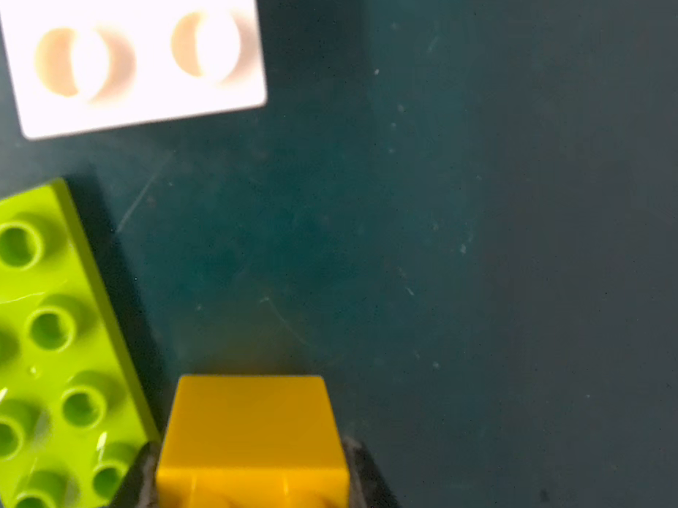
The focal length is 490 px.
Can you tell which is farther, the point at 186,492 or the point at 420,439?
the point at 420,439

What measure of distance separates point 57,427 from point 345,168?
0.08 metres

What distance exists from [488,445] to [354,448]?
0.194 ft

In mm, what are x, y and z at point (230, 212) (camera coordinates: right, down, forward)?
(-25, -9, 108)

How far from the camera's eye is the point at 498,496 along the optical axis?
6.02 inches

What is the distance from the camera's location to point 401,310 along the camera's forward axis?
12.9 centimetres

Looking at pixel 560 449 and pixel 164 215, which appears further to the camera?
pixel 560 449

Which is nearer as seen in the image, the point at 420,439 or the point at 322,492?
the point at 322,492

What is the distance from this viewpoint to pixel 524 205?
134 millimetres

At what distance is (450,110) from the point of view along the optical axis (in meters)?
0.12

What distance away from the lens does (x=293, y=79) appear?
4.17 inches

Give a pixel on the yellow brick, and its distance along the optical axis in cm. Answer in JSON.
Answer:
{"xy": [251, 470], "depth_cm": 8.2}

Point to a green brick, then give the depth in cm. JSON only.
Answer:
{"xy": [20, 357], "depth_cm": 8.7}

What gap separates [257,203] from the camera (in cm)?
11.0

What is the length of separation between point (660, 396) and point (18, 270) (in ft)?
0.55

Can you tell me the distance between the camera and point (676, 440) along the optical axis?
0.17 metres

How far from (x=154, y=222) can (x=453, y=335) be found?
0.259 feet

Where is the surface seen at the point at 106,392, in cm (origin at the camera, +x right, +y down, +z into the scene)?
(-4.6, 2.6, 9.4)

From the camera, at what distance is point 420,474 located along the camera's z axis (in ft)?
0.47
